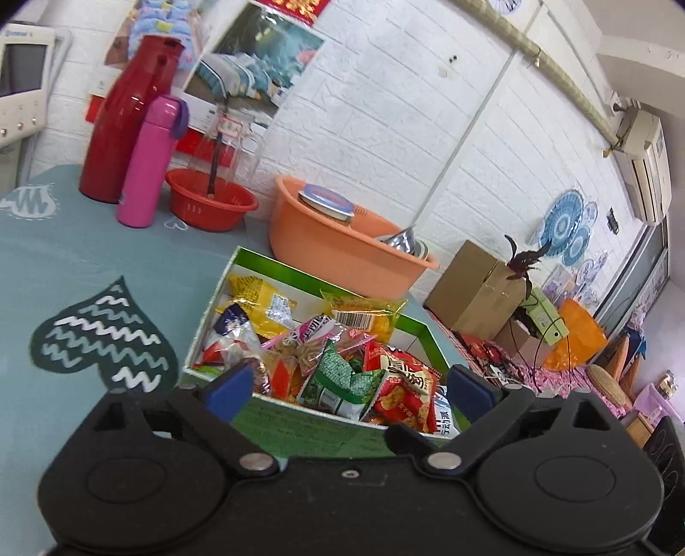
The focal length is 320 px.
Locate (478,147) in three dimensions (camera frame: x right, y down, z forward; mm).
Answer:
(342, -393, 754)

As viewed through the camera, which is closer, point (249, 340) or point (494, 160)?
point (249, 340)

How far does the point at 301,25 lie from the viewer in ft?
1.45

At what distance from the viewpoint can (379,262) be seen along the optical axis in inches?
20.68

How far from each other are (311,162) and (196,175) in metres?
0.25

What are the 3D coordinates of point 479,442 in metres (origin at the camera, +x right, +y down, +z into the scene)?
(0.031, 0.036, 0.066)

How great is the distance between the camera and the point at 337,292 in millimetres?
397

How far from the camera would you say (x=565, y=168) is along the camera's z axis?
904 millimetres

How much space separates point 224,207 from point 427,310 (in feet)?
2.30

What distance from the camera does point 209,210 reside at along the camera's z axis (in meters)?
0.47

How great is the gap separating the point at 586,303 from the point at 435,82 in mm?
1659

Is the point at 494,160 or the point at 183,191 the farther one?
the point at 494,160

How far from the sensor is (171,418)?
0.258 ft

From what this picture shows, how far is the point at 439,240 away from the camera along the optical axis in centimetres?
89.1

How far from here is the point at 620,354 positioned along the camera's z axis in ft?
6.39

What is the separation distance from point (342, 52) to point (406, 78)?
6.33 inches

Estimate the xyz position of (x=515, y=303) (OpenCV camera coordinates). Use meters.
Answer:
(0.529, 0.033, 0.935)

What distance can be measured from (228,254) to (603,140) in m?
1.42

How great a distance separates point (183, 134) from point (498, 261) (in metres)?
0.80

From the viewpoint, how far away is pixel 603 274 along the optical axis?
1.47 m

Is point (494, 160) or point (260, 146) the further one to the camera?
point (494, 160)

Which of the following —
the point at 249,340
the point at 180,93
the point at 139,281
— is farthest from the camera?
the point at 180,93

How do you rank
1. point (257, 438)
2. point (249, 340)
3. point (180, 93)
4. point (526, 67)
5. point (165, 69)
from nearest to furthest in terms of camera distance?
point (257, 438) → point (249, 340) → point (165, 69) → point (180, 93) → point (526, 67)
